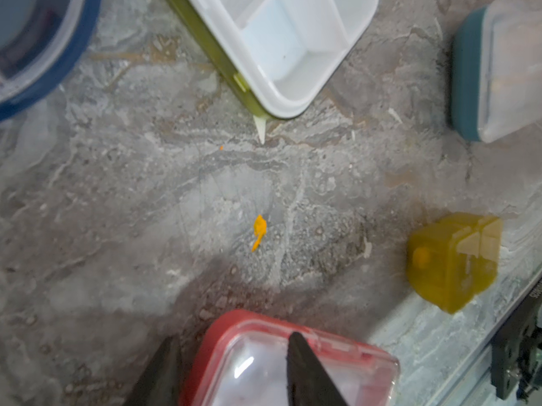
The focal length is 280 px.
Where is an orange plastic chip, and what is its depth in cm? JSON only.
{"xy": [258, 228], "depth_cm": 11.1}
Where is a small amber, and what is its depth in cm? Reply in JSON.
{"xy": [453, 259], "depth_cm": 14.8}
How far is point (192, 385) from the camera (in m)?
0.099
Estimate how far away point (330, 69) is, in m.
0.096
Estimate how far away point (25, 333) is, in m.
0.077
